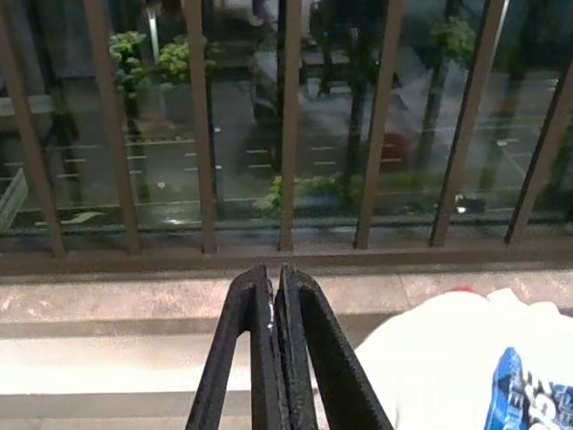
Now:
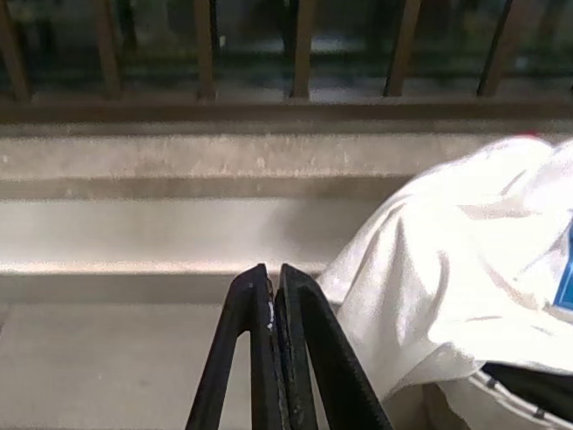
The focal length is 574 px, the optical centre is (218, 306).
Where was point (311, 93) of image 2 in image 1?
[295, 247]
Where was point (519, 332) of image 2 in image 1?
out of view
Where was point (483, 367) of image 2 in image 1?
out of view
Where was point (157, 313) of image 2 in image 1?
[169, 425]
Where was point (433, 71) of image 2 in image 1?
[393, 226]
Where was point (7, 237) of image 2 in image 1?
[41, 364]
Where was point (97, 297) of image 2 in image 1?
[116, 412]
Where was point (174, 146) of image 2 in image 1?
[184, 290]
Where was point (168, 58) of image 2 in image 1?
[178, 221]
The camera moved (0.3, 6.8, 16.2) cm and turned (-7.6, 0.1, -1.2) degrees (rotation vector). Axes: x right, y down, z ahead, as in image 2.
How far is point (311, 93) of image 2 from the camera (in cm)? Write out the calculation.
Match in image 1: (295, 247)
Lens distortion: small
Without the rotation = (295, 247) rotated by (7.6, -0.1, 1.2) degrees = (298, 170)
Shift in y = 170 − 93 = 77 px
Pixels from centre = 170 − 306 = -136 px
Depth = (focal length × move down − pixels from centre × move ahead) ÷ shift = (574 × 6.8 − (-136) × 16.2) ÷ 77 = (3903.2 − (-2203.2)) ÷ 77 = 6106.4 ÷ 77 = 79.3 cm
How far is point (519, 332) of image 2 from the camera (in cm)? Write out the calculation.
Match in image 1: out of view, so can't triangulate
Depth ≈ 49.6 cm
